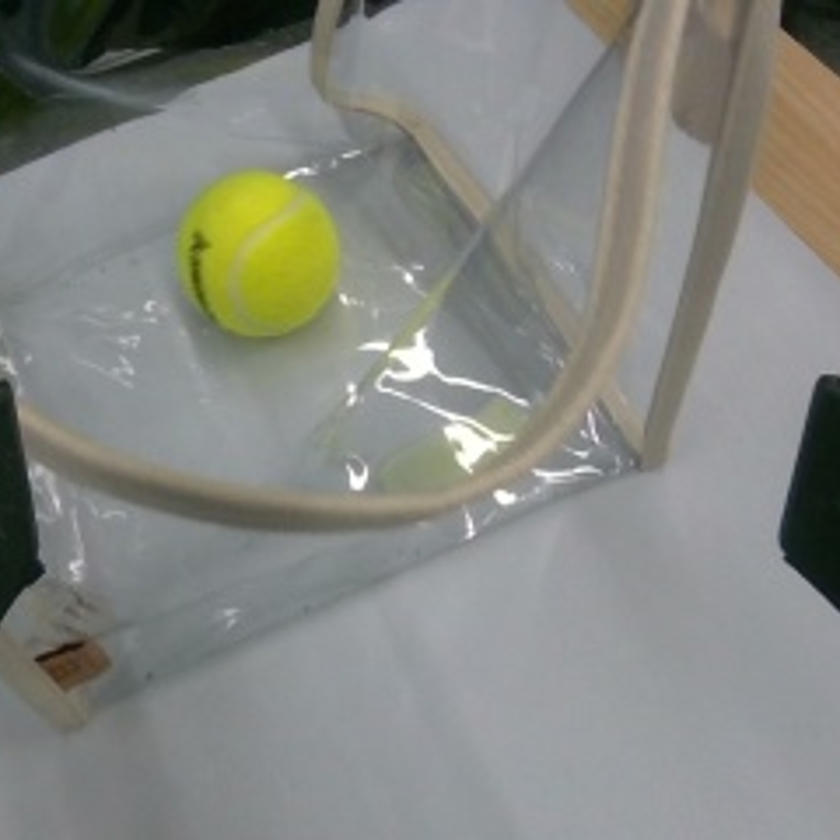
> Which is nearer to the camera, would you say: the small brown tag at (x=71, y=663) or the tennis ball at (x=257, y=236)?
The small brown tag is nearer.
